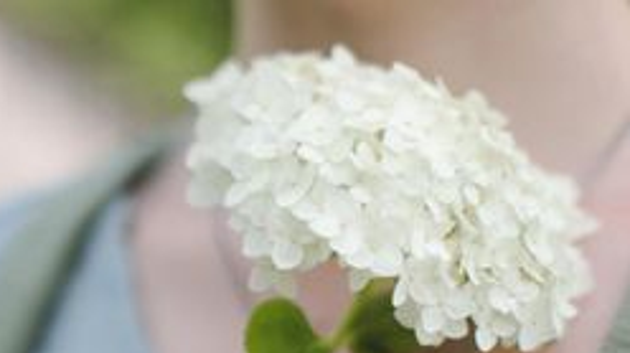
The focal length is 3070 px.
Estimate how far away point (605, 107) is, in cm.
93.2
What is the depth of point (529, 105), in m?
0.928
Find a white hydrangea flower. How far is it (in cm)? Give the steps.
Pixel: (389, 196)
Edge pixels: (186, 95), (588, 288)
Apparent size = √((588 - 186)² + (288 - 95)²) = 446 px
True size ≈ 12.3 cm
Depth = focal length × true size / apparent size = 3070 × 12.3 / 446 = 84.7 cm
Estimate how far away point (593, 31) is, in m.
0.929
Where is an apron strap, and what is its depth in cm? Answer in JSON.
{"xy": [19, 316], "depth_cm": 100.3}
